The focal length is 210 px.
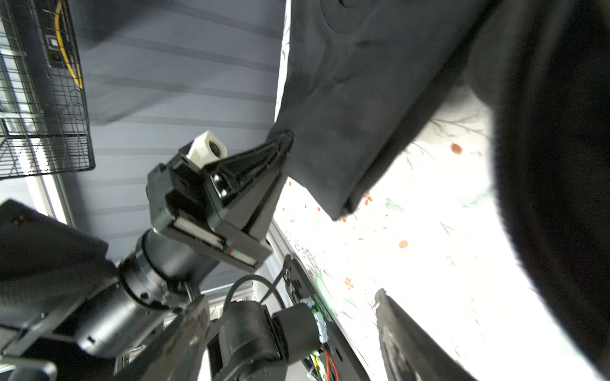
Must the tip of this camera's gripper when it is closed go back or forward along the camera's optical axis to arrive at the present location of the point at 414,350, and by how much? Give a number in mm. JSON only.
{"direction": "back", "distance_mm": 29}

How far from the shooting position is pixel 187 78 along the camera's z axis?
1.269 ft

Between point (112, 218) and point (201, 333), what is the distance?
1.569 ft

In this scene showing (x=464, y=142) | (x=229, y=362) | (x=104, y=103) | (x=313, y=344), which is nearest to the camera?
(x=464, y=142)

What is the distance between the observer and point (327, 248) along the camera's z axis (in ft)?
1.00

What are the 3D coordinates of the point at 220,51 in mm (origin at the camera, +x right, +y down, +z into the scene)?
(-134, -228, 390)

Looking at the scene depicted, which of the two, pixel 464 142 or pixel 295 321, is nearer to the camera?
pixel 464 142

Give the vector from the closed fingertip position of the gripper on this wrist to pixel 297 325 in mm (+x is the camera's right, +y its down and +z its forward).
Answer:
(7, 126, 192)

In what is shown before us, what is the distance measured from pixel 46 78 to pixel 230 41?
0.882ft

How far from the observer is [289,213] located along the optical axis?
40.8 centimetres

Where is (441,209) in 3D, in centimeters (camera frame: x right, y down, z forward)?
(11.4, 1.7, 16.5)

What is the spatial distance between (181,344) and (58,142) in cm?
43.3

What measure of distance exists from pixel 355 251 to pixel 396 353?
17.8cm

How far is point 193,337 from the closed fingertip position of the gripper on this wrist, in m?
0.04

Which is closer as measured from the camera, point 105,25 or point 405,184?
point 405,184

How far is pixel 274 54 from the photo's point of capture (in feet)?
1.42

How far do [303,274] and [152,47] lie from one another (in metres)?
0.43

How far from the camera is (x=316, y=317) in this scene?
306 mm

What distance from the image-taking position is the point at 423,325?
182mm

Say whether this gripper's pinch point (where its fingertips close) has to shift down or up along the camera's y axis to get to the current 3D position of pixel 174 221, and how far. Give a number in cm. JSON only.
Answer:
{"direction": "up", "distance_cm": 3.0}

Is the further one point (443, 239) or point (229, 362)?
point (229, 362)

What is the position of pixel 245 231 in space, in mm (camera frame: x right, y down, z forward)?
(-36, 32, 157)

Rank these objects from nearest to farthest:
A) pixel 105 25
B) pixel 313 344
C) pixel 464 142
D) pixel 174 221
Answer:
1. pixel 174 221
2. pixel 464 142
3. pixel 313 344
4. pixel 105 25

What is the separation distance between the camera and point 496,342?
5.46 inches

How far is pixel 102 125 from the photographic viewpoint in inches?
14.25

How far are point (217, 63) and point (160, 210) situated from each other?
1.170 feet

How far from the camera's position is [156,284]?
0.15m
